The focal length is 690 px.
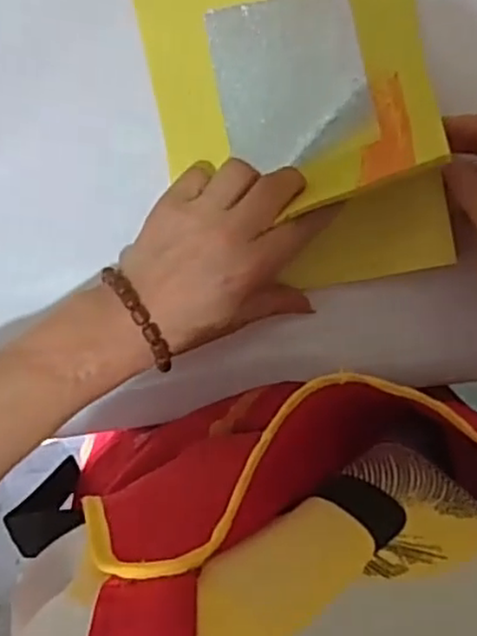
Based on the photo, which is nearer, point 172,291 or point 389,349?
point 172,291

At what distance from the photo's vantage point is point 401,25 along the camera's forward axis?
0.402m

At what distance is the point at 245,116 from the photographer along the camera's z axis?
408 mm

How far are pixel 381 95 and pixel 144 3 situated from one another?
0.151 metres

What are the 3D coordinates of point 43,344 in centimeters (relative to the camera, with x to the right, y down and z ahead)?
(-9.5, 1.3, 33.7)

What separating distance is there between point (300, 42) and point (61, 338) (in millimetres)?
228

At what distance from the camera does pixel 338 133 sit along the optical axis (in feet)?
1.321

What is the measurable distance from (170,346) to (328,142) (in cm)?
15.5

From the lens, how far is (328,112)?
0.407 meters

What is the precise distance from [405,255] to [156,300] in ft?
0.492

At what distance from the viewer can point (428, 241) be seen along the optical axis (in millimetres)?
391

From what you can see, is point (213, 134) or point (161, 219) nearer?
point (161, 219)

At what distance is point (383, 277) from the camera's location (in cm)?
41.1

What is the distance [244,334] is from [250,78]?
0.511 ft

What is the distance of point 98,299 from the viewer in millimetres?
357

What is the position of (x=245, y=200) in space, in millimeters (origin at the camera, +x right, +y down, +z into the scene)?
(4, -61, 355)

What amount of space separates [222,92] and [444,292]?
0.583 ft

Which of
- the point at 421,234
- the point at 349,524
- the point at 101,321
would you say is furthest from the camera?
the point at 421,234

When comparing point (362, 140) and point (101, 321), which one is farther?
point (362, 140)

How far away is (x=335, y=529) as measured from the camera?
0.189 meters

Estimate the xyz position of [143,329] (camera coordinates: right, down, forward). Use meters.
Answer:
(-0.047, 0.005, 0.345)

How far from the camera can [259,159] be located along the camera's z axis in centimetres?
40.5

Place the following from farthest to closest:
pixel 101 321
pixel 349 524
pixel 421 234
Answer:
pixel 421 234, pixel 101 321, pixel 349 524
